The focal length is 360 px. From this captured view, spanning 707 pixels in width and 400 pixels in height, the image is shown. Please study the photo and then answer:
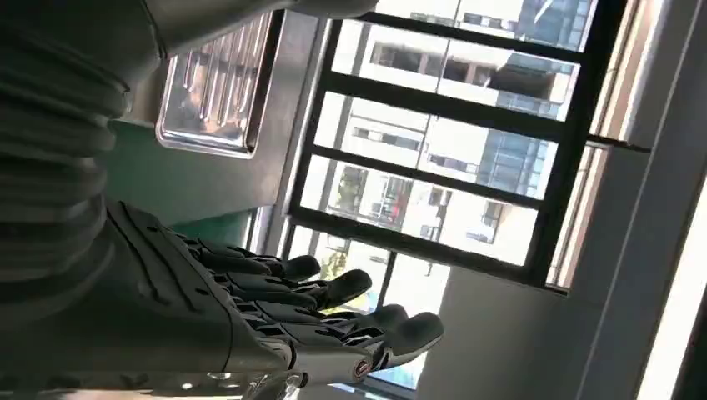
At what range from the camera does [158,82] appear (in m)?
0.406

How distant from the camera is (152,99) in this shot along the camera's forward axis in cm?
40.6

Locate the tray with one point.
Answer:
(213, 100)
